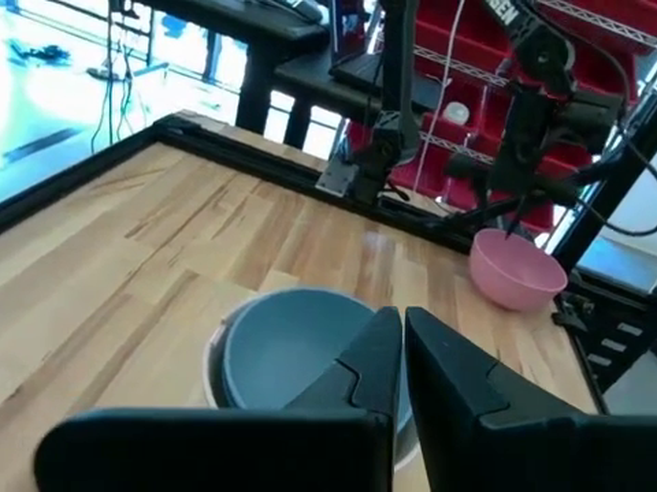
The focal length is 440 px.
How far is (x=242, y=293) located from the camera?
20.74 inches

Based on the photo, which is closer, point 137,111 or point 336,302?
point 336,302

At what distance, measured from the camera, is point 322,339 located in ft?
1.283

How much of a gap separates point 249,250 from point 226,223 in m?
0.067

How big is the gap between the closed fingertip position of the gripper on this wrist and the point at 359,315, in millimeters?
286

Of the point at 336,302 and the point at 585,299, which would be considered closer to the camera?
the point at 336,302

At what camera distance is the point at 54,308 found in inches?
17.08

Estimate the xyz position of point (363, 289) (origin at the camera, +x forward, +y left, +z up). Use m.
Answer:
(0.600, -0.048, -0.059)

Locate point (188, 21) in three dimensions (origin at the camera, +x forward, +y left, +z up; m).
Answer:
(1.014, 0.314, 0.506)

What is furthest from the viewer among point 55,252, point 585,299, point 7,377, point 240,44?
point 240,44

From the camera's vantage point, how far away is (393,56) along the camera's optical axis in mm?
668

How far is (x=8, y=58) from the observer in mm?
2948

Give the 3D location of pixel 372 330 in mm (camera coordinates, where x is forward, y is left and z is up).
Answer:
(87, -9, -17)

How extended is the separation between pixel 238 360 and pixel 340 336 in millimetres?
99

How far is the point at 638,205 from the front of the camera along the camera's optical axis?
279.1cm

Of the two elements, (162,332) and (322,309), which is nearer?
(322,309)

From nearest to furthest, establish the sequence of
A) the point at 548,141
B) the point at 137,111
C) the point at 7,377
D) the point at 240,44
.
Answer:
1. the point at 7,377
2. the point at 548,141
3. the point at 240,44
4. the point at 137,111

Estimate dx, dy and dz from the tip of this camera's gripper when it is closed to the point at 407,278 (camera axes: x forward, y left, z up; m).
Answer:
(0.547, -0.101, -0.028)

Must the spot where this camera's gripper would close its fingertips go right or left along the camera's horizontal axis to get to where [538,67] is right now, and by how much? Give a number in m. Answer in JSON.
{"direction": "right", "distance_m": 0.253}

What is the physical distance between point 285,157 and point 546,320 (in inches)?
21.31

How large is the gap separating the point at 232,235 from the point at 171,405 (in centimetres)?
27.3

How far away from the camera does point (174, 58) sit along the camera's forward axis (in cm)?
346.7

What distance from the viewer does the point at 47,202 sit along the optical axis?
55.0 cm

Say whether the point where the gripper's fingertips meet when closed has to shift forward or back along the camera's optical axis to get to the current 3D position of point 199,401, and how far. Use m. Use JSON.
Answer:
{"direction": "forward", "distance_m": 0.288}

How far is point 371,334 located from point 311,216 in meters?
0.639

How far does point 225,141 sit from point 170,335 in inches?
18.20

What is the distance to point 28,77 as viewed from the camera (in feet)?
9.363
